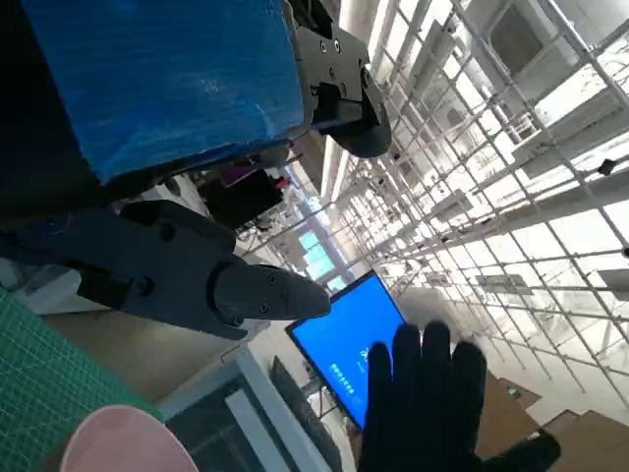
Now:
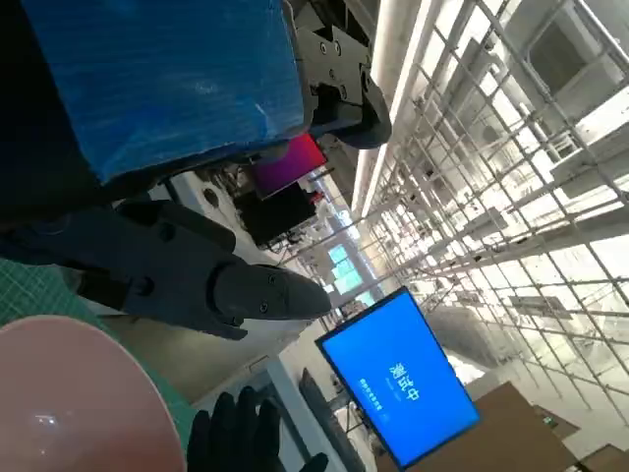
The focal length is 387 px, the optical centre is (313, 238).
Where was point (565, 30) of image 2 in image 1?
[524, 13]
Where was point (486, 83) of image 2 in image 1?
[450, 65]
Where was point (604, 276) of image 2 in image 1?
[562, 253]
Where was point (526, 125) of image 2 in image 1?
[488, 107]
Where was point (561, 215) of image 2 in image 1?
[522, 196]
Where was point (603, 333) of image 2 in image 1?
[562, 307]
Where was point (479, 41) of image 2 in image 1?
[441, 24]
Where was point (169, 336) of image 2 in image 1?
[138, 331]
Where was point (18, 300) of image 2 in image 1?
out of view
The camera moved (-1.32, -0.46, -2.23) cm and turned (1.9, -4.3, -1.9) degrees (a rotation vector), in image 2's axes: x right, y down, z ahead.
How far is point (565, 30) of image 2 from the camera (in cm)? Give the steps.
Same point in image 1: (524, 13)
Lens distortion: small
Without the rotation = (524, 13) rotated by (-1.9, 4.3, 1.9) degrees = (566, 28)
Disparity in y = 28 - 30 = -2 px, too small to triangulate
Depth ≈ 256.3 cm
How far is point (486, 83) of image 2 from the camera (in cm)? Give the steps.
Same point in image 1: (450, 65)
Lens distortion: small
Without the rotation = (450, 65) rotated by (-1.9, 4.3, 1.9) degrees = (487, 80)
Disparity in y = 80 - 83 = -3 px, too small to triangulate
Depth ≈ 358.7 cm
